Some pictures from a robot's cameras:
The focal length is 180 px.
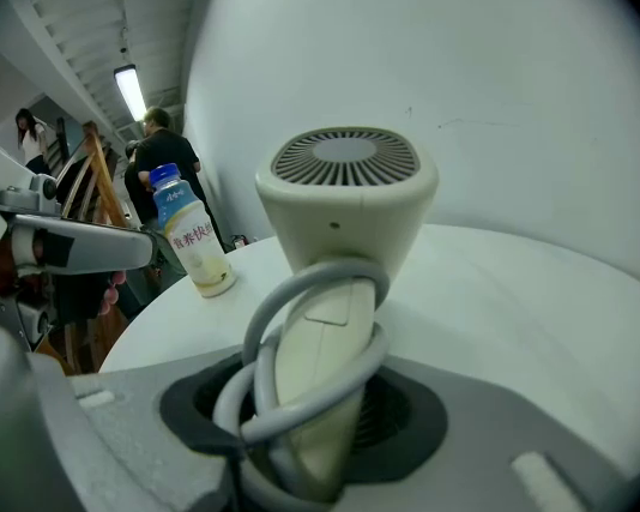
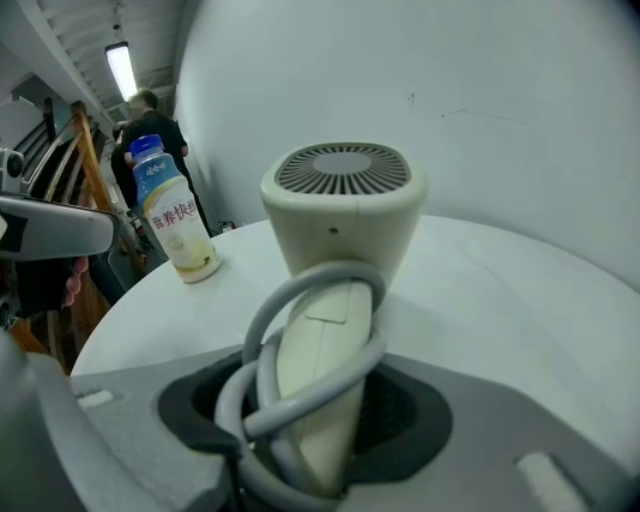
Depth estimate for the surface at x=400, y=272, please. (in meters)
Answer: 0.195
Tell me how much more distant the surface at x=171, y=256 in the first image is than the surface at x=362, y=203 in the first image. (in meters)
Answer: 1.713
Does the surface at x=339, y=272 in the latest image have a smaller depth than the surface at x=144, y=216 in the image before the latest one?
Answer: yes
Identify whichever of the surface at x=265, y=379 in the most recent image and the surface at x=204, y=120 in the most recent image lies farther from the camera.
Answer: surface at x=204, y=120 in the most recent image
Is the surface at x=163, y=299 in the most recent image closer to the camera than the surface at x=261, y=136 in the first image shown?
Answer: yes
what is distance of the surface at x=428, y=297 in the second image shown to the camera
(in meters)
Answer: 0.160
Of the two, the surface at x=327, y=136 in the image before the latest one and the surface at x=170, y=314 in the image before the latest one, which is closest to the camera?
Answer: surface at x=327, y=136 in the image before the latest one
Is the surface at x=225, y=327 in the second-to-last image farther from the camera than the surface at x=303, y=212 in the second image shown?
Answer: yes
